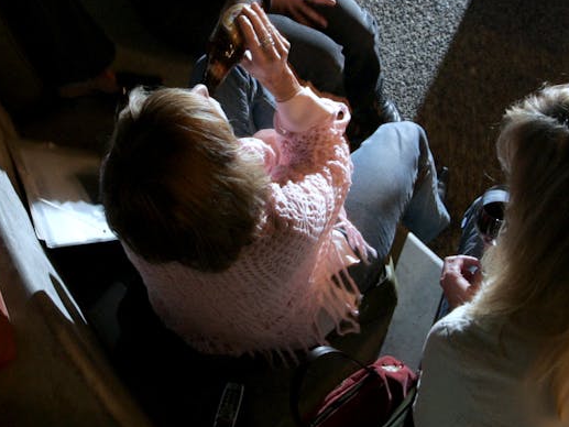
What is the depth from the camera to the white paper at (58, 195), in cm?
277.1
